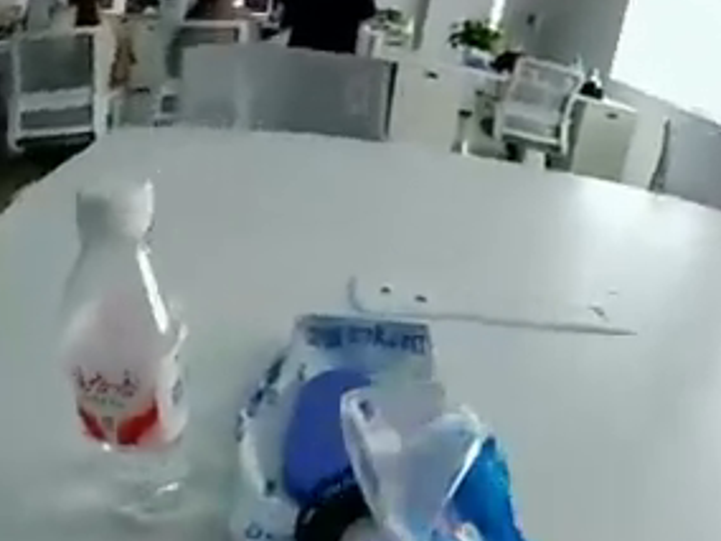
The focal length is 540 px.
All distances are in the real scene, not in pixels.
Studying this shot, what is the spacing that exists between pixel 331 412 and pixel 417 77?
2971mm

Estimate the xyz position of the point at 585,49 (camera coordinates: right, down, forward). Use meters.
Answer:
(2.079, -2.180, 4.525)

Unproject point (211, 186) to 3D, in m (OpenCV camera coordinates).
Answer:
(-0.199, -0.114, 0.695)

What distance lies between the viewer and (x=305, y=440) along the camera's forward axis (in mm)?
308

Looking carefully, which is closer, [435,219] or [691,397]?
[691,397]

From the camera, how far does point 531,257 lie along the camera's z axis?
2.051 ft

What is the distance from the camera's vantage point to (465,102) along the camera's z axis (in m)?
3.31

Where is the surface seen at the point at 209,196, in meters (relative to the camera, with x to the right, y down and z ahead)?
(-0.193, -0.096, 0.663)

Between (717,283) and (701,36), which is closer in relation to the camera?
(717,283)

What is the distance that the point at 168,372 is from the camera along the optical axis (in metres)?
0.22

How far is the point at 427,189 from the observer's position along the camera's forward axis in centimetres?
79.6

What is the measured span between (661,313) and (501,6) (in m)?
6.74

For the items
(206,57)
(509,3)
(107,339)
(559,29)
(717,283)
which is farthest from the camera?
(509,3)

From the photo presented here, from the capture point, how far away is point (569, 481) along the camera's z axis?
313 millimetres

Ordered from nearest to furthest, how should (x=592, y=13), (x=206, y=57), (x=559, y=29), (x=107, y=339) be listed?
(x=107, y=339), (x=206, y=57), (x=592, y=13), (x=559, y=29)

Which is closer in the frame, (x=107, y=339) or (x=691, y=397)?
(x=107, y=339)

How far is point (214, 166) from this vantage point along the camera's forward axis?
0.77m

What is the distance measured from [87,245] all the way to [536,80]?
3319 millimetres

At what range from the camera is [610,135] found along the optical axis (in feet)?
10.48

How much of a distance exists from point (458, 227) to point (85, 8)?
2.39 metres

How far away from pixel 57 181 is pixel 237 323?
0.45 metres

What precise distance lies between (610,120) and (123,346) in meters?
3.54

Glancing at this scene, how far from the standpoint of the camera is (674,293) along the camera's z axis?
0.61m
